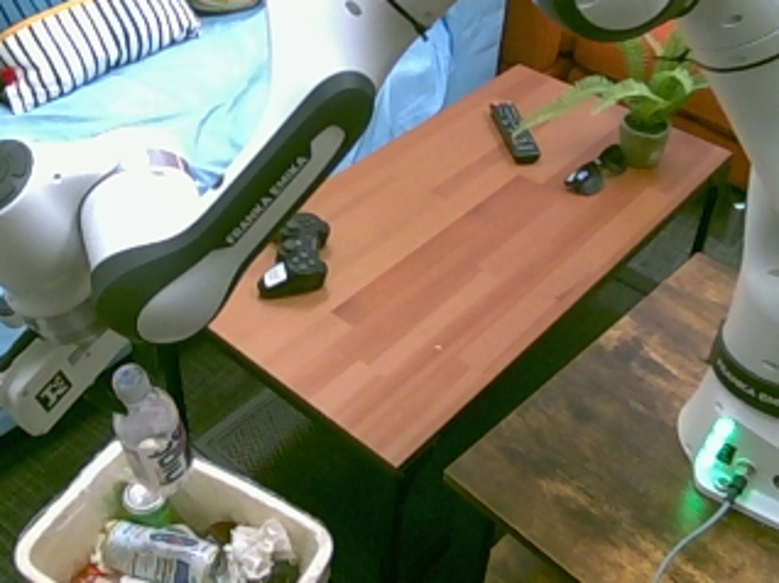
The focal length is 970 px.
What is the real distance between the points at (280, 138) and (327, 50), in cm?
6.8
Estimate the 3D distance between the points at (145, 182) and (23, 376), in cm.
21.2
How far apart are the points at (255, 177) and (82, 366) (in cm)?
30.5
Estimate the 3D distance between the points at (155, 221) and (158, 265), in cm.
3.8
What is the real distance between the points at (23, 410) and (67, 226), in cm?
18.6
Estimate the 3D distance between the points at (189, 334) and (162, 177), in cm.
11.9
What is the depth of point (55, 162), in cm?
71.5
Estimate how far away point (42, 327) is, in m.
0.79
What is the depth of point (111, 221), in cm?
70.8
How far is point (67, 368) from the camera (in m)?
0.84
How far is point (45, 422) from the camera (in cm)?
84.3
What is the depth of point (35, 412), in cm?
82.7
